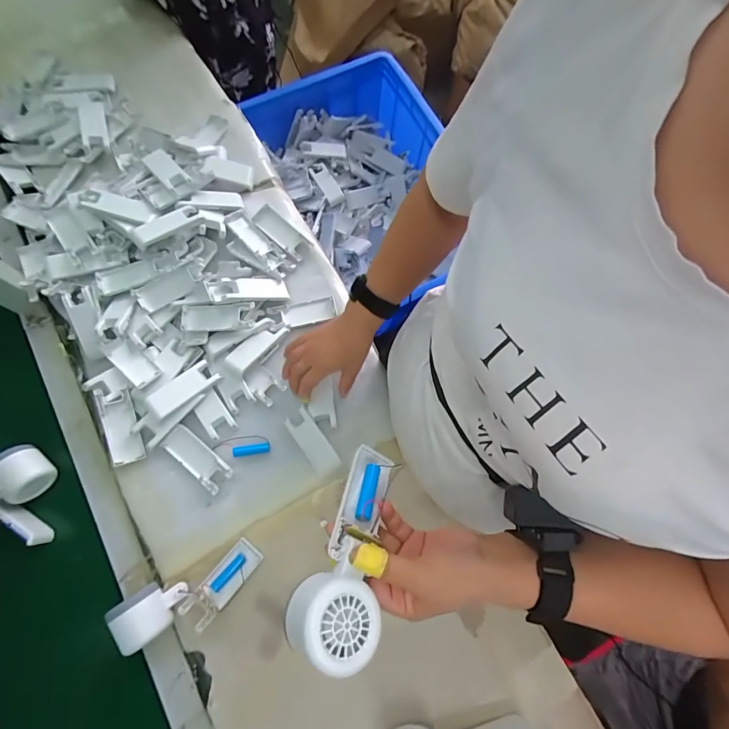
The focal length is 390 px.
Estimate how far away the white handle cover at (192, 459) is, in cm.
53.8
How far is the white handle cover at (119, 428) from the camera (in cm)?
52.9
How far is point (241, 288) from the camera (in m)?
0.576
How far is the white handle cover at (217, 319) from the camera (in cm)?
57.1
